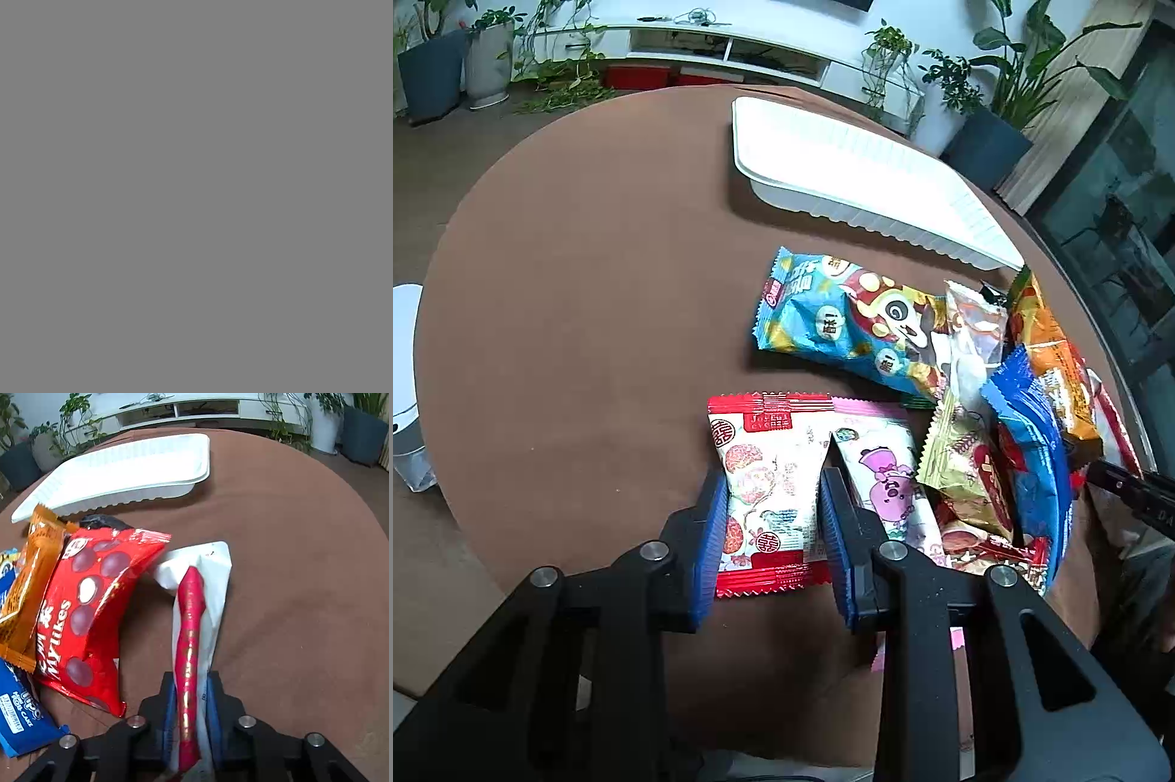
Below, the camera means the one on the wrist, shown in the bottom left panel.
[request] Compare the depth of the orange packet at <30, 587> and pixel <255, 613>. Which is farther? Tell me briefly.
[reply] Pixel <255, 613>, by depth.
[request] Next: depth of the empty white tray at <130, 469> minus depth of the blue packet at <4, 691>. Tell me briefly.
[reply] Approximately 0.210 metres.
[request] pixel <92, 642> vs pixel <306, 456>, which is further away
Tell me briefly.
[reply] Pixel <306, 456>, it's more distant.
[request] what's the real distance the blue packet at <4, 691> to the orange packet at <30, 587>
Tell me briefly.
[reply] It's about 0.064 metres.
[request] For the log: distance between pixel <54, 703> and the empty white tray at <130, 469>? Tell me briefly.
[reply] Around 0.312 metres.
[request] Pixel <139, 543> is how far from the camera? Tell me briefly.
[reply] The depth is 0.126 metres.
